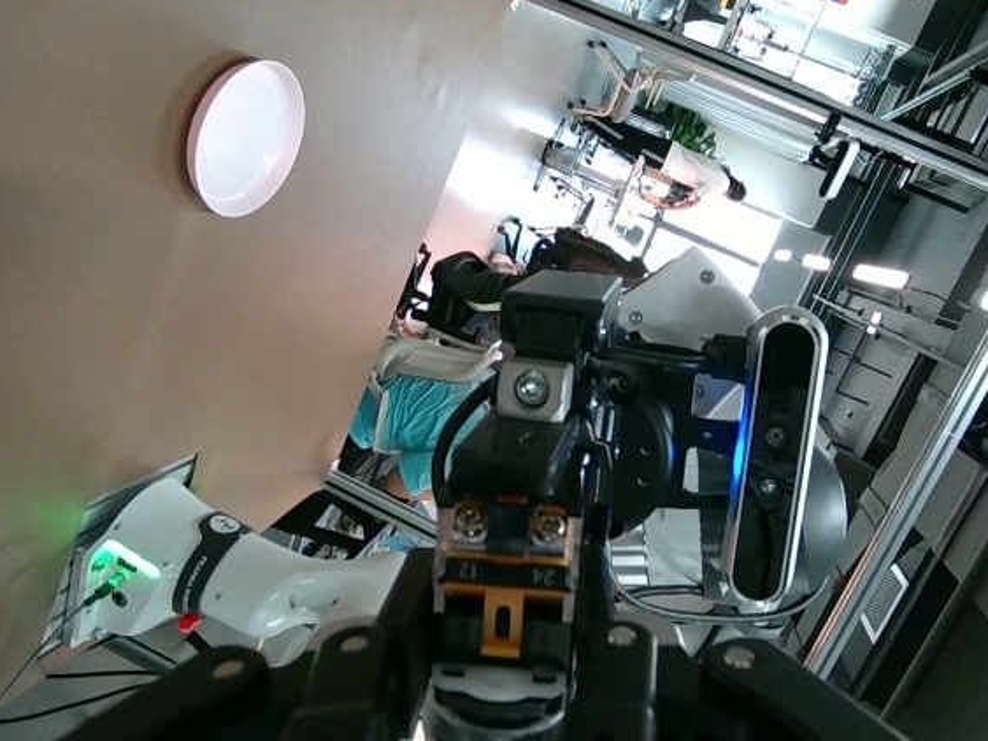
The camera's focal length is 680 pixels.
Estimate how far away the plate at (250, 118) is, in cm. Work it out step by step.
Real size ≈ 18.0 cm
Edge pixels: (219, 212), (270, 60)
Size in the image = √((270 - 219)² + (212 - 60)²) = 160 px
Distance = focal length · real size / size in the image = 680 · 18.0 / 160 = 76.5 cm
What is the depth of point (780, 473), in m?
0.270
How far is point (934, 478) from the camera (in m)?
1.350
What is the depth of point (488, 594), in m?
0.139
